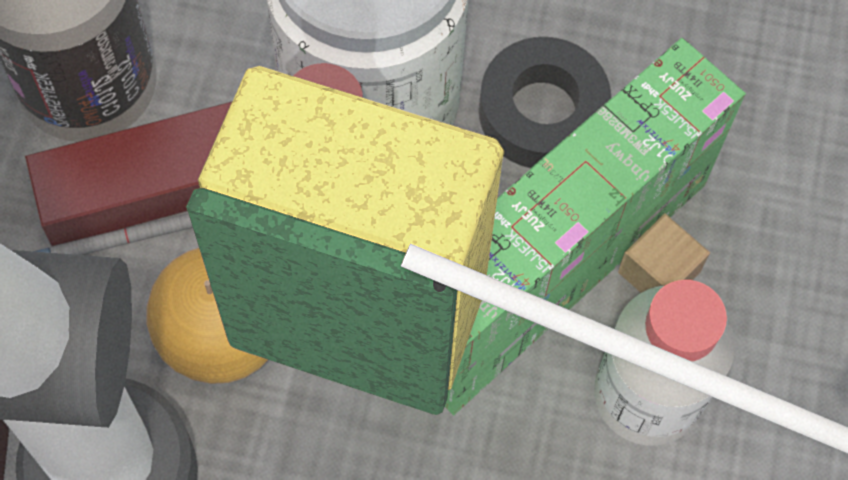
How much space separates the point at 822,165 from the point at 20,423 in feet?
1.336

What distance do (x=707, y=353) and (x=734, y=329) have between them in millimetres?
107

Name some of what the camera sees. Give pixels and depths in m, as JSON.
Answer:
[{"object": "sponge", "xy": [343, 234], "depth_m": 0.348}]

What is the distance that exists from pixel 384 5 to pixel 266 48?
0.493 ft

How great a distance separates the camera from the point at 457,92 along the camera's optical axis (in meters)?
0.734

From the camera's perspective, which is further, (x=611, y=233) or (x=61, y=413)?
(x=611, y=233)

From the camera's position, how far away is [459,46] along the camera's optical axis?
0.690 metres

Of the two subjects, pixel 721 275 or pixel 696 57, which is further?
pixel 721 275

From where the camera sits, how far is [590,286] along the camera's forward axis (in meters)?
0.725

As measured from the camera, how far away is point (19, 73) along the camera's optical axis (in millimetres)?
703

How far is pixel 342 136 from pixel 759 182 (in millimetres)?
437

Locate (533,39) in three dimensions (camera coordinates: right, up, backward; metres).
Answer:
(0.053, 0.097, -0.762)

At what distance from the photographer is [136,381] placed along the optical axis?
0.679 metres

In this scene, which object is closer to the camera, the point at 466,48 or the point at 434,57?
the point at 434,57

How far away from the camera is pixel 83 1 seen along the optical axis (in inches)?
26.04

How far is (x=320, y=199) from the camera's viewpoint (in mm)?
351

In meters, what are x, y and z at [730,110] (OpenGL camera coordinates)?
(0.130, 0.055, -0.669)

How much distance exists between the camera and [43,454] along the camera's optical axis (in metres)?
0.581
